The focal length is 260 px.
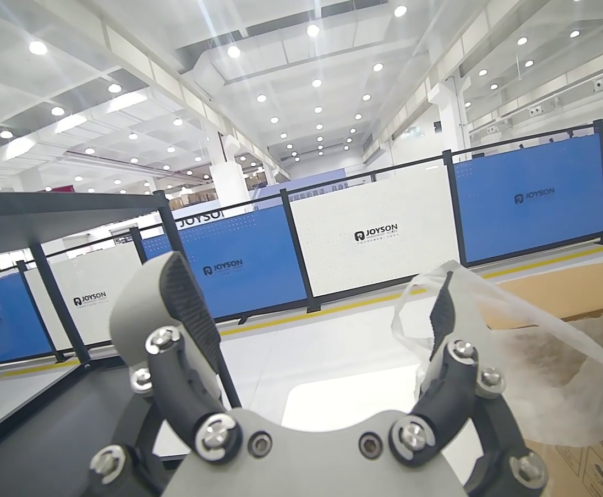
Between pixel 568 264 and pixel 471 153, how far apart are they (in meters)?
1.343

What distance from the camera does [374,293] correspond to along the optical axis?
8.315 feet

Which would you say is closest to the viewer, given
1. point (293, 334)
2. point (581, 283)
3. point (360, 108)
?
point (581, 283)

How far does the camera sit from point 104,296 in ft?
8.603

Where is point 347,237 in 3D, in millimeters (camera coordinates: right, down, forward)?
(427, -104, 2417)

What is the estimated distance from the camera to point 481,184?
2.249 metres

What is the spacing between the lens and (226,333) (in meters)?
2.524

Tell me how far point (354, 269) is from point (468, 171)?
52.13 inches

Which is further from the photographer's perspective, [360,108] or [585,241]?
[360,108]

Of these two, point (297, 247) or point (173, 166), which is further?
point (173, 166)

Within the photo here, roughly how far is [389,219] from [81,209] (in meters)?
2.270

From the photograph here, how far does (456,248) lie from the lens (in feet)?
7.764

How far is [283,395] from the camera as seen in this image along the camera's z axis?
1436 mm

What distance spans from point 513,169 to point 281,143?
239.30 inches

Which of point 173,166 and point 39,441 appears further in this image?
point 173,166

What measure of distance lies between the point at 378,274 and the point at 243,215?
4.531ft

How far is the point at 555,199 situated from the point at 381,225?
5.435 feet

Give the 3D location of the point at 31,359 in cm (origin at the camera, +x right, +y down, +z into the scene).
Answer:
(-317.8, 129.5, 295.2)

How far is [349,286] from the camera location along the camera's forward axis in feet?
8.206

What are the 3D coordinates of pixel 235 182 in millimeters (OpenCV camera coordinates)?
(-1541, -1538, 6262)

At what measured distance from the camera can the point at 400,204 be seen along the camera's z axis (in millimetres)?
2331

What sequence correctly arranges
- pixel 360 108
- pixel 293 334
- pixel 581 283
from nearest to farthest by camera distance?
pixel 581 283 → pixel 293 334 → pixel 360 108

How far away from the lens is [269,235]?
246.4cm
